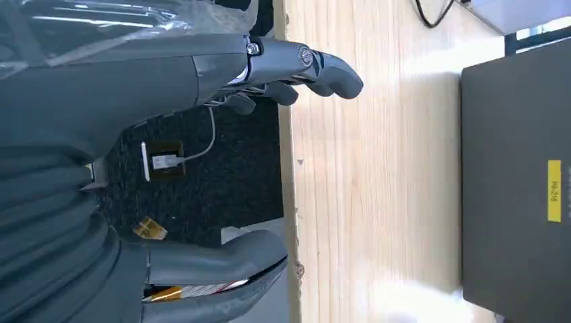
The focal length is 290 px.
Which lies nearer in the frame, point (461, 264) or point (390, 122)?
point (390, 122)

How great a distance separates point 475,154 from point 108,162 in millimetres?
829

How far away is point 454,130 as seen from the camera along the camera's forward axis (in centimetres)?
42.0

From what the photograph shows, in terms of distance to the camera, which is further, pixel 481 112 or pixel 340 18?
pixel 481 112

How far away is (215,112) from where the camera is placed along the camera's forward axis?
954 millimetres

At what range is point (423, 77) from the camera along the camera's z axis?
0.36 meters

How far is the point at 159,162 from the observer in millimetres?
843

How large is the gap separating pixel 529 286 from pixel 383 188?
24.3cm

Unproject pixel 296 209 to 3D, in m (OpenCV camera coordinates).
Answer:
(0.005, 0.038, 0.235)

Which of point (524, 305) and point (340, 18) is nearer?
point (340, 18)

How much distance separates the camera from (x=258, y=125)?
106.4 centimetres

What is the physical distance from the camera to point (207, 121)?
0.94 meters

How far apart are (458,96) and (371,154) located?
0.23m

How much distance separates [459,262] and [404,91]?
0.28 m

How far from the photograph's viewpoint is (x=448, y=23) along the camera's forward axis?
404mm

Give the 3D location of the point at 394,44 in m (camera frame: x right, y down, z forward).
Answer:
(0.118, -0.135, 0.325)

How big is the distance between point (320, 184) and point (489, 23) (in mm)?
471

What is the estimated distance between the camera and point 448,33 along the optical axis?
40.4cm

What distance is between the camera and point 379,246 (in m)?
0.31

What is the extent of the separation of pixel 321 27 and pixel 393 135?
0.14 meters

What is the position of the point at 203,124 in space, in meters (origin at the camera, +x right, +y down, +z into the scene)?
(-0.281, -0.123, 0.927)
